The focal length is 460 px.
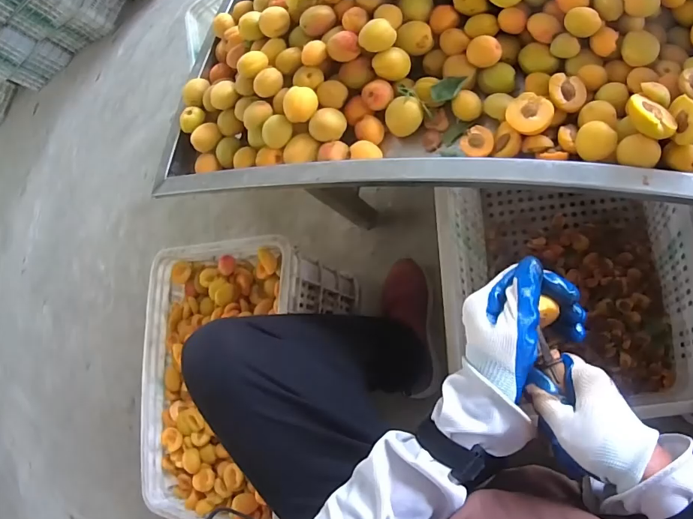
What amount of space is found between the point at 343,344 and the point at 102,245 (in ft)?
4.062

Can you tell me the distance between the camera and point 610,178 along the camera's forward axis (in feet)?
1.220

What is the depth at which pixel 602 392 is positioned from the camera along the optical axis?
30.7 centimetres

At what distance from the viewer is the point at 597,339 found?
63.9 centimetres

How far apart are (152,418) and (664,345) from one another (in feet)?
3.123

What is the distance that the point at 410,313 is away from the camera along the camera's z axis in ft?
2.734

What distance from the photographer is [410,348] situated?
685 millimetres

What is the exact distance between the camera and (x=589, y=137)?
15.18 inches

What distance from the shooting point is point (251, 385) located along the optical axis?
451mm

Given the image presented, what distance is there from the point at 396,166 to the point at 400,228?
49.8cm

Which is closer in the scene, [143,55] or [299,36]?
[299,36]

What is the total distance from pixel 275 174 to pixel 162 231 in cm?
84.5

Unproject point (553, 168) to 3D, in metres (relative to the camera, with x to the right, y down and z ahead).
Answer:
(0.191, -0.091, 0.400)

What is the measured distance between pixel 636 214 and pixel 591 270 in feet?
0.486

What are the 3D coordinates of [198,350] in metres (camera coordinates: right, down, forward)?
(-0.160, 0.092, 0.467)

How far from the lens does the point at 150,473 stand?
78.9 cm

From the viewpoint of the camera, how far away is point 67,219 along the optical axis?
1.632 meters

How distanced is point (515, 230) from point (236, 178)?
20.74 inches

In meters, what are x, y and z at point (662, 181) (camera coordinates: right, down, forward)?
(0.282, -0.081, 0.344)
